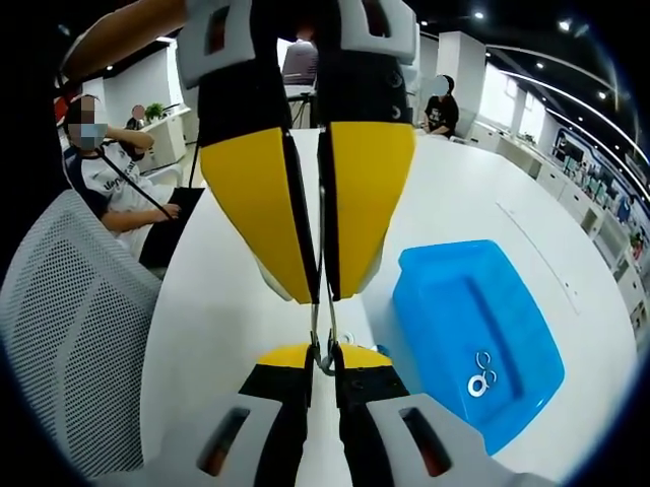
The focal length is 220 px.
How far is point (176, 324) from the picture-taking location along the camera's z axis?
0.510 feet

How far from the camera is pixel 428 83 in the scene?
9.332 ft

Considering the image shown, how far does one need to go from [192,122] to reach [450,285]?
426.2 centimetres

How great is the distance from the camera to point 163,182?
772mm

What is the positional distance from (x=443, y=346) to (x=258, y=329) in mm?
140

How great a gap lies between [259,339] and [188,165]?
303.7 centimetres

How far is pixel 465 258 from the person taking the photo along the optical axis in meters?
0.180

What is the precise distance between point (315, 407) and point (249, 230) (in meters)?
0.137

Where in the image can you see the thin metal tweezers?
(322, 254)

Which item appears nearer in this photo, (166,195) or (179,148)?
(166,195)

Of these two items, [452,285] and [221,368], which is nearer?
[221,368]

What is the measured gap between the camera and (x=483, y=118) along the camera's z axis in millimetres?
2842

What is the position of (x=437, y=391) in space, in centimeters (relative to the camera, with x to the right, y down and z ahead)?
(7.5, 9.7, 10.8)

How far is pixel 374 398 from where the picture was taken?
0.060 m

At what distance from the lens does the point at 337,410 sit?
12.0 cm

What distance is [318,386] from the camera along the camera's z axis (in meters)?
0.134

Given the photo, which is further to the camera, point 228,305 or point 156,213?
point 156,213

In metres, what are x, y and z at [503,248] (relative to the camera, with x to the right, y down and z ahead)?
(0.269, 0.000, 0.248)
